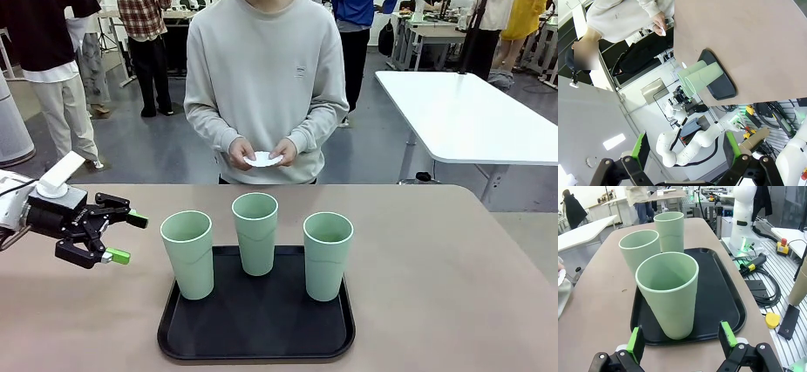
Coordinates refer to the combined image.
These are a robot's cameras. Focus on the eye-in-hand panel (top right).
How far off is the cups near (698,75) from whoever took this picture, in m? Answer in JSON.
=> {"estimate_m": 0.57}
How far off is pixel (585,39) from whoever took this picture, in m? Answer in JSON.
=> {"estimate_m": 0.69}
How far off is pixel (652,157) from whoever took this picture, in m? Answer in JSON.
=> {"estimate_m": 4.15}
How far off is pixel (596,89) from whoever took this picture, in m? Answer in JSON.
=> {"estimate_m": 2.99}
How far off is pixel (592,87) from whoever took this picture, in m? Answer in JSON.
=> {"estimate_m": 2.83}
